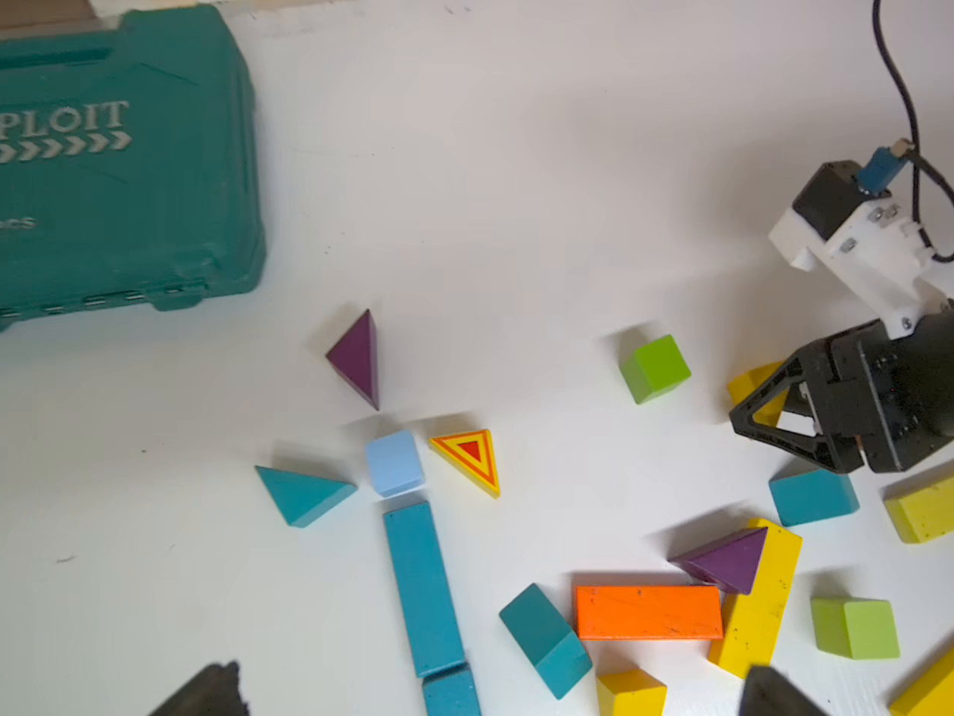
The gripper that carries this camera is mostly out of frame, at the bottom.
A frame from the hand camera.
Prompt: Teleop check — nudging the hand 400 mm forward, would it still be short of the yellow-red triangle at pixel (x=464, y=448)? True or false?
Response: false

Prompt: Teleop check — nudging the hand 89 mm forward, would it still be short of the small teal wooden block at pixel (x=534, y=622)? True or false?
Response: true

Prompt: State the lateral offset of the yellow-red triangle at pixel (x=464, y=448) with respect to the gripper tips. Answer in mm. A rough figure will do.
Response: left 16 mm

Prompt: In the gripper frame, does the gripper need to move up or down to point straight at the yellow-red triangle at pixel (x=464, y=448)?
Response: down

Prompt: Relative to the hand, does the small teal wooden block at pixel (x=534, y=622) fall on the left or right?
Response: right

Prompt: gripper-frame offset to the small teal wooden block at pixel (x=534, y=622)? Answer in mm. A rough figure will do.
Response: right 26 mm, down 155 mm, forward 151 mm

